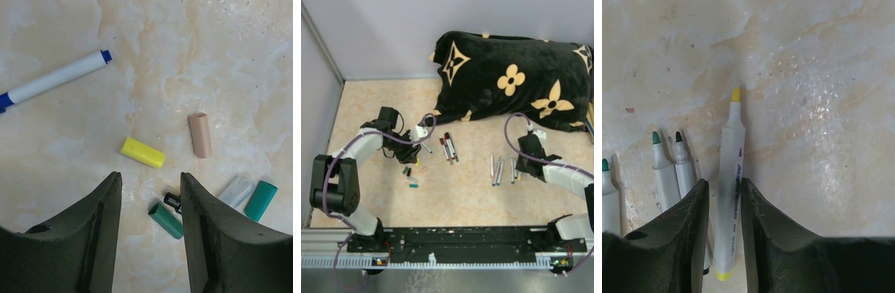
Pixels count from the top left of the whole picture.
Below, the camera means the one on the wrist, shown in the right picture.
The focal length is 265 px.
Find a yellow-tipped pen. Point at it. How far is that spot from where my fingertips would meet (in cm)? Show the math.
Where the fingertips would meet: pixel (725, 184), depth ~ 14.9 cm
Yellow-tipped pen: pixel (732, 153), depth ~ 14.3 cm
Ahead = object depth - fingertip depth = 14.3 - 14.9 = -0.6 cm
Right of the fingertips ~ 0.4 cm
Down from the fingertips ~ -1.8 cm
Total distance = sqrt(ahead**2 + right**2 + down**2) = sqrt((-0.6)**2 + 0.4**2 + (-1.8)**2) = 1.9 cm
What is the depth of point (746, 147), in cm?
14.9
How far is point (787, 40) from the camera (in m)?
0.136
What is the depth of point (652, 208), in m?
0.162
